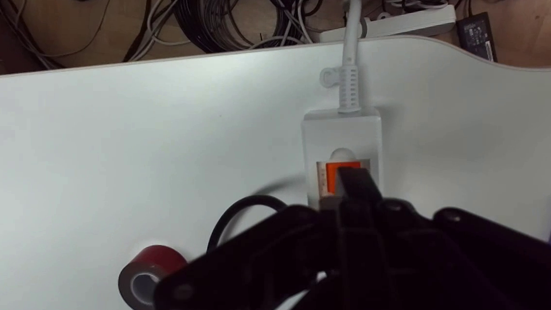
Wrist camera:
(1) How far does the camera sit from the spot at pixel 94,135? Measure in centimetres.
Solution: 28.8 centimetres
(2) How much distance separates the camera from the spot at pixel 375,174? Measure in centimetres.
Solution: 22.0 centimetres
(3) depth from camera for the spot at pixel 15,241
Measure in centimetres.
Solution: 33.3 centimetres
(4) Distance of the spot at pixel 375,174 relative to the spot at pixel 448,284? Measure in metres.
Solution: 0.142 metres
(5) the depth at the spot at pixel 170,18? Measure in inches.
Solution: 38.0 inches
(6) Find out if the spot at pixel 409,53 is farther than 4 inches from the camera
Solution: Yes
